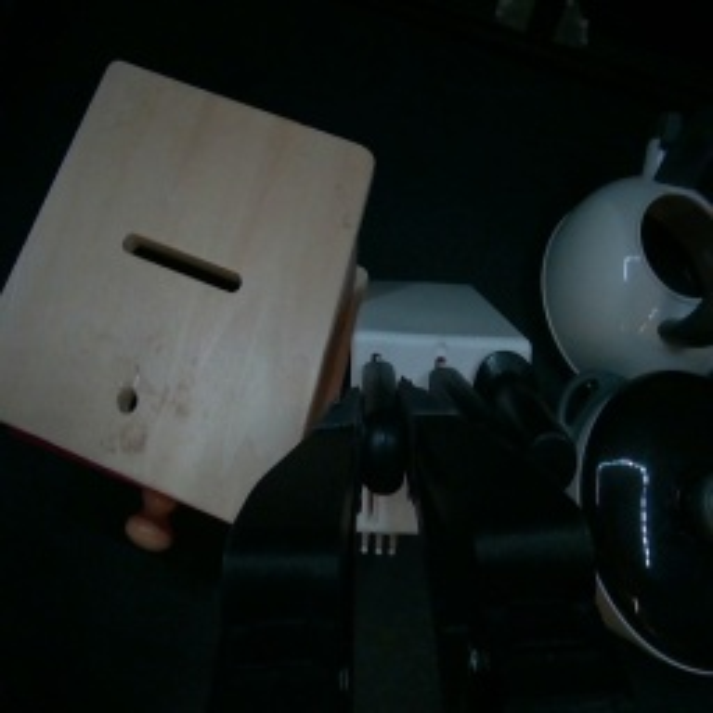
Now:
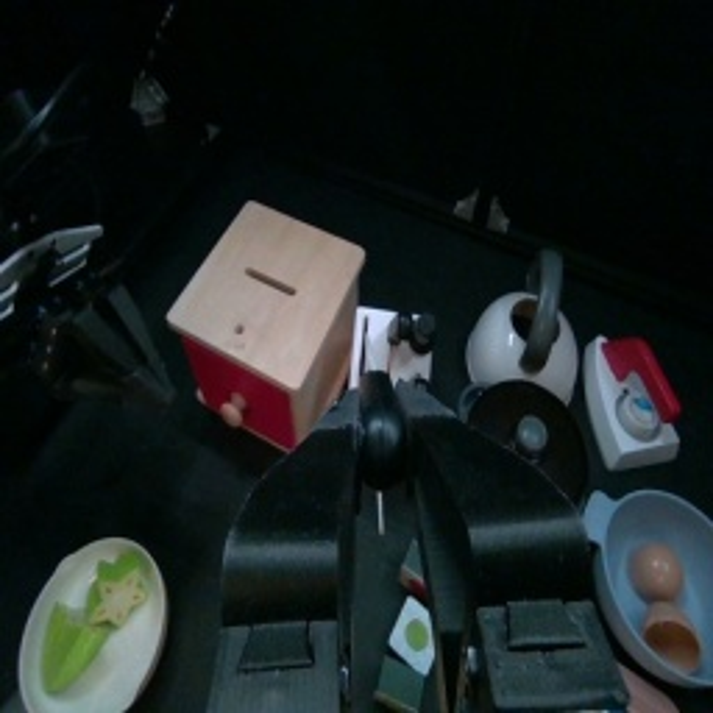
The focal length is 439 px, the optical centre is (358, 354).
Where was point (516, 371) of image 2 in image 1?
[653, 343]
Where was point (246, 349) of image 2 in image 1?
[149, 449]
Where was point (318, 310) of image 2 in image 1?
[294, 321]
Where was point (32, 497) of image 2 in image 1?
out of view
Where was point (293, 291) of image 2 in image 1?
[235, 279]
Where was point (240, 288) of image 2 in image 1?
[119, 289]
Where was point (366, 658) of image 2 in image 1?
out of view
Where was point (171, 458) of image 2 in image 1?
[66, 569]
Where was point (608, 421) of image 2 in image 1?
out of view
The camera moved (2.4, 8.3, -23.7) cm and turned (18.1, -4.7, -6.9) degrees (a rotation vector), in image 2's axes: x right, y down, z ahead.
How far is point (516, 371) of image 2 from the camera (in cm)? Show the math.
Match in image 1: (653, 343)
Lens distortion: small
With the camera's turn undone = (653, 343) rotated by (-18.1, 4.7, 6.9) degrees = (719, 533)
Parallax in x = 719 - 516 = 203 px
Pixels from centre = 719 - 358 = 361 px
Depth = (focal length * move right - pixels from centre * move ahead) / parallax = (439 * 2.4 - 361 * (-23.7)) / 203 = (1053.6 - (-8555.7)) / 203 = 9609.3 / 203 = 47.3 cm
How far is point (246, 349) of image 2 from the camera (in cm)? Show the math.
Match in image 1: (149, 449)
Lens distortion: small, but non-square pixels can throw off triangulation
Depth ≈ 41.3 cm
